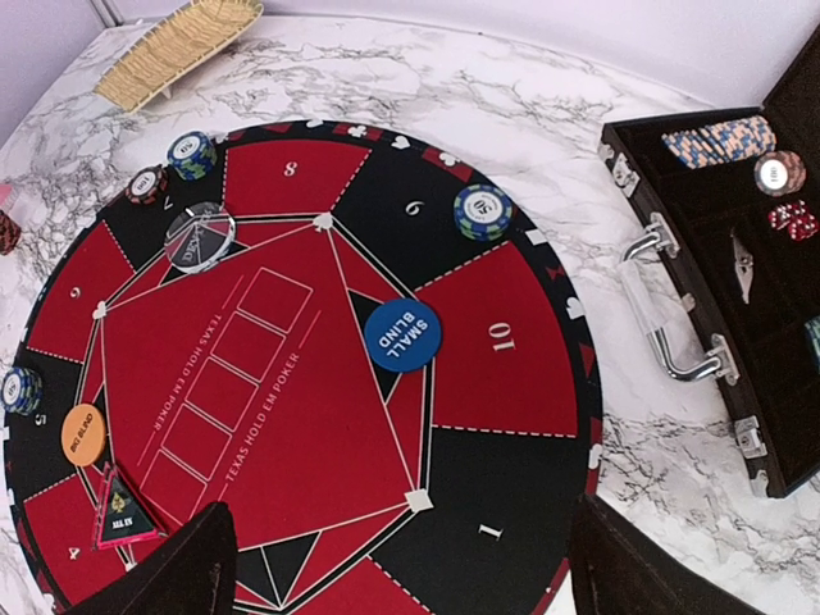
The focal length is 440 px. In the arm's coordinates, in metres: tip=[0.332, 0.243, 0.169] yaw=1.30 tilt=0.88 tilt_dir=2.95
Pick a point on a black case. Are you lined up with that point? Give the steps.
Black case: at (773, 400)
Going straight down, the gripper lands at: (427, 506)
Offset right in the picture ≈ 0.222 m
Offset up in the picture ≈ 0.036 m
Picture right, in the arm's axes = (cos(yaw), sin(yaw)) = (cos(1.30), sin(1.30)) = (0.267, 0.964)
Picture up, in the arm's axes = (-sin(yaw), cos(yaw)) = (-0.964, 0.267)
Move = offset right · picture right + offset up · picture up = 0.222 · (0.267, 0.964) + 0.036 · (-0.964, 0.267) = (0.025, 0.224) m
New position = tip + move = (0.332, 0.243) + (0.025, 0.224) = (0.357, 0.467) m
Length of the move = √(0.025² + 0.224²) = 0.225 m
Lined up (within 0.02 m)? 0.225 ≥ 0.02, so no
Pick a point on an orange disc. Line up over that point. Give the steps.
Orange disc: at (83, 426)
Going straight down, the gripper lands at: (427, 506)
Offset right in the picture ≈ -0.255 m
Offset up in the picture ≈ 0.037 m
Picture right, in the arm's axes = (cos(yaw), sin(yaw)) = (cos(1.30), sin(1.30)) = (0.267, 0.964)
Picture up, in the arm's axes = (-sin(yaw), cos(yaw)) = (-0.964, 0.267)
Move = offset right · picture right + offset up · picture up = -0.255 · (0.267, 0.964) + 0.037 · (-0.964, 0.267) = (-0.104, -0.236) m
New position = tip + move = (0.332, 0.243) + (-0.104, -0.236) = (0.228, 0.007) m
Length of the move = √((-0.104)² + (-0.236)²) = 0.258 m
Lined up already (within 0.02 m)? 0.258 ≥ 0.02, so no
